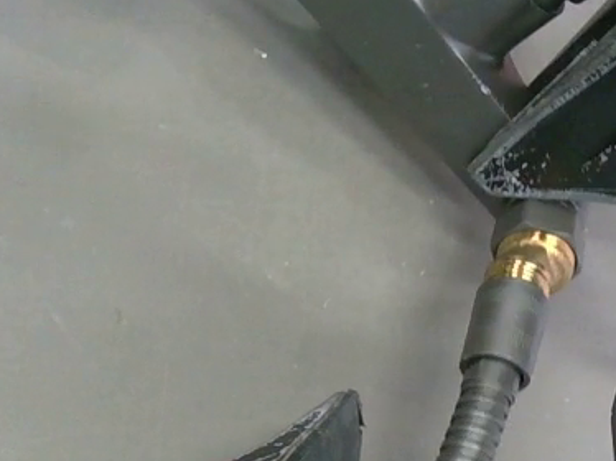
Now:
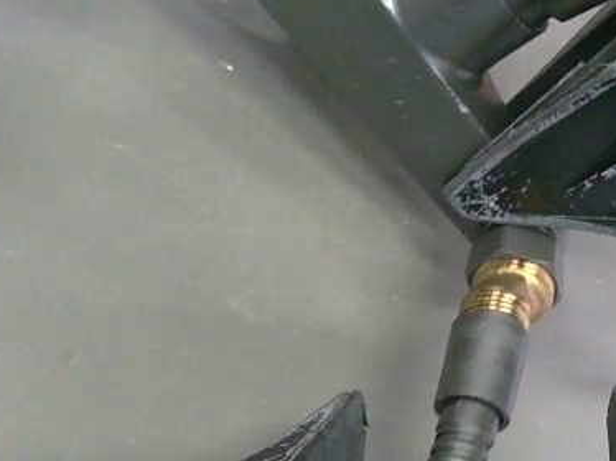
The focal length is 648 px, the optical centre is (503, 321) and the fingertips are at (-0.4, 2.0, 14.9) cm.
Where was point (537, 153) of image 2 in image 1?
[554, 129]
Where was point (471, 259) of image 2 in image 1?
[496, 233]
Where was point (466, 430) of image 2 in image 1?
[489, 386]
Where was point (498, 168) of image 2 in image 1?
[518, 145]
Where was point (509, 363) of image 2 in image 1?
[529, 326]
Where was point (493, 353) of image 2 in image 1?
[514, 316]
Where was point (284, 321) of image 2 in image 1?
[317, 293]
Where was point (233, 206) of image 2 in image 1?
[269, 184]
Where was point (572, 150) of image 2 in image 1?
[587, 125]
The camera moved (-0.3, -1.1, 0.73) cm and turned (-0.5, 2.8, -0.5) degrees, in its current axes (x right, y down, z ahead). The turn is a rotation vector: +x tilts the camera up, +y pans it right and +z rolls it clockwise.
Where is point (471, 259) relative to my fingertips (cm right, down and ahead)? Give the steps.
Match in image 1: (496, 233)
Lens distortion: small
Corrected for the turn = (496, 233) rotated by (0.5, -2.8, 0.5) degrees = (465, 227)
Disparity in y = 227 - 259 = -32 px
Pixels from centre = 227 - 321 = -94 px
Depth = (focal length * move down - pixels from centre * move ahead) / disparity = (648 * (-1.1) - (-94) * 0.73) / (-32) = (-712.8 - (-68.62)) / (-32) = -644.18 / (-32) = 20.1 cm
Right of the camera = (x - centre x) * depth / focal length = (471 - 503) * 20.1 / 648 = -1.0 cm
Down from the camera = (y - centre y) * depth / focal length = (259 - 321) * 20.1 / 648 = -1.9 cm
Offset = (right, down, depth) - fingertips = (-1.0, -1.9, 20.1) - (-0.4, 2.0, 14.9) = (-0.6, -3.9, 5.2) cm
Between the fingers? no
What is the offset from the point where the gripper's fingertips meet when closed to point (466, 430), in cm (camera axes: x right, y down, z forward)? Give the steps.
Match in image 1: (489, 386)
Lens distortion: small
Corrected for the turn = (489, 386) rotated by (0.5, -2.8, 0.5) degrees = (457, 380)
Disparity in y = 380 - 430 = -50 px
Pixels from centre = 380 - 321 = 59 px
Depth = (focal length * move down - pixels from centre * move ahead) / disparity = (648 * (-1.1) - 59 * 0.73) / (-50) = (-712.8 - 43.07) / (-50) = -755.87 / (-50) = 15.1 cm
Right of the camera = (x - centre x) * depth / focal length = (466 - 503) * 15.1 / 648 = -0.9 cm
Down from the camera = (y - centre y) * depth / focal length = (430 - 321) * 15.1 / 648 = 2.5 cm
Offset = (right, down, depth) - fingertips = (-0.9, 2.5, 15.1) - (-0.4, 2.0, 14.9) = (-0.5, 0.5, 0.2) cm
Between the fingers? yes
